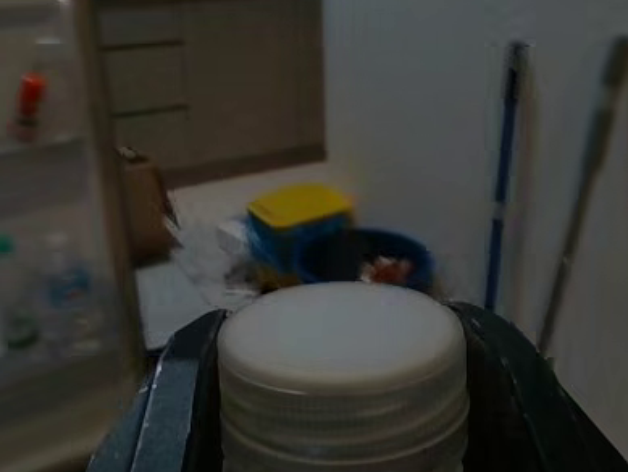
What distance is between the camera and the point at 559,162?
0.973 meters

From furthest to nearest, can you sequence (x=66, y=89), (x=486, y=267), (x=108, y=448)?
(x=486, y=267), (x=66, y=89), (x=108, y=448)

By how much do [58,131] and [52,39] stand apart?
0.397 ft

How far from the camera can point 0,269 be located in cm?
83.4

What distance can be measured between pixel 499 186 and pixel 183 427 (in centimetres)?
104.4

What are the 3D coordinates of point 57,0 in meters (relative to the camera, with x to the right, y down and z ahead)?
(-0.332, -0.303, 0.815)

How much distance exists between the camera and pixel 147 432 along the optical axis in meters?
0.073

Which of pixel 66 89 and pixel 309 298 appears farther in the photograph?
pixel 66 89

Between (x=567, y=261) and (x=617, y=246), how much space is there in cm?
6.8

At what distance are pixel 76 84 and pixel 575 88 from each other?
67.7 centimetres

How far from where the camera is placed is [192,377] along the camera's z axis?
0.084 m

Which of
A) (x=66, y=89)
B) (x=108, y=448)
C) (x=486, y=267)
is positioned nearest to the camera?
(x=108, y=448)

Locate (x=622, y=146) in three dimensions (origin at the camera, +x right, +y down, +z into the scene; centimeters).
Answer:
(40.5, -11.8, 87.8)

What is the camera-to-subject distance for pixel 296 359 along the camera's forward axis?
0.263 feet

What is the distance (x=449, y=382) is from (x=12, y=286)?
87.3 cm

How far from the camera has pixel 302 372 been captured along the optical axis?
78 millimetres

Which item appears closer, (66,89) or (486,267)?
(66,89)

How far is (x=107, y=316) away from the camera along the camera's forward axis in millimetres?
956

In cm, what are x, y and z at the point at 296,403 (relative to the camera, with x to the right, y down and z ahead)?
(-0.2, 2.0, 7.7)

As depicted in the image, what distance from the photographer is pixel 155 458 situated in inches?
2.71

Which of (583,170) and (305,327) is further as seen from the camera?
(583,170)

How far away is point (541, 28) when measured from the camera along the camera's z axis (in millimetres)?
945

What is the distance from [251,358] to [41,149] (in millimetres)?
831
